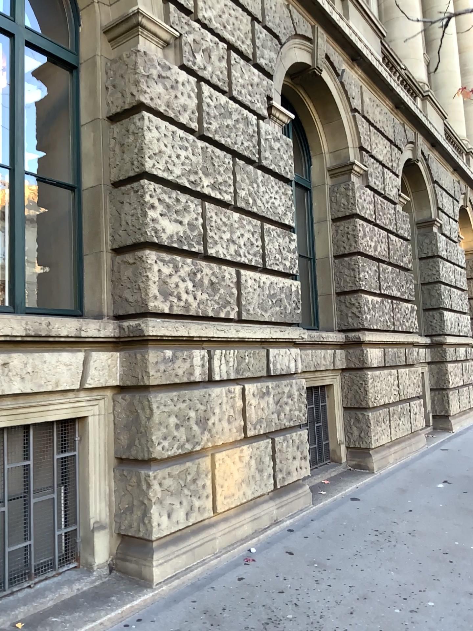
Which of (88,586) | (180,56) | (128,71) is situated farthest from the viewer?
(180,56)

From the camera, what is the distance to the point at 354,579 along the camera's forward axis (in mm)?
3594

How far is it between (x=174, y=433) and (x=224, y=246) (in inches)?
64.3

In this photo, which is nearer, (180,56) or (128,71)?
(128,71)

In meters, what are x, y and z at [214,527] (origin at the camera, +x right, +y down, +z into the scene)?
(-0.16, 1.68, 4.02)

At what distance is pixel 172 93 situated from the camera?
4.12m

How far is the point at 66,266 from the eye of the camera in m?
4.50

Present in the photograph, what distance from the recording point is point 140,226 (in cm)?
377

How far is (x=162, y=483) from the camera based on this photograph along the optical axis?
366cm

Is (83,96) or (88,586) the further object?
(83,96)

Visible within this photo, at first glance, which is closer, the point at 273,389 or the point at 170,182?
the point at 170,182

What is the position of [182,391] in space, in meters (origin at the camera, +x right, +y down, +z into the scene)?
(-0.40, 0.63, 3.93)

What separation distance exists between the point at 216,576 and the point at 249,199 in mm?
3130

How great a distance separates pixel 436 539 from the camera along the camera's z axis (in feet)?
13.9

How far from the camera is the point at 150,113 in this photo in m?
3.91

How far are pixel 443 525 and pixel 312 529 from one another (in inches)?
45.3

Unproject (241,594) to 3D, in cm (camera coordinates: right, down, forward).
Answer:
(4, 187, 342)

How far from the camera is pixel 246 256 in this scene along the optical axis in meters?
4.72

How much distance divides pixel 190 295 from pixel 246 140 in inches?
69.5

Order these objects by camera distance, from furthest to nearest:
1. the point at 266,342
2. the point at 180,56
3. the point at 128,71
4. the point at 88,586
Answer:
the point at 266,342 > the point at 180,56 > the point at 128,71 > the point at 88,586

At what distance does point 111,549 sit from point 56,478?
2.14 feet

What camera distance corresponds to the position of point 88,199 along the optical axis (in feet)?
13.1

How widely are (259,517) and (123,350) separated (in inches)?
76.6
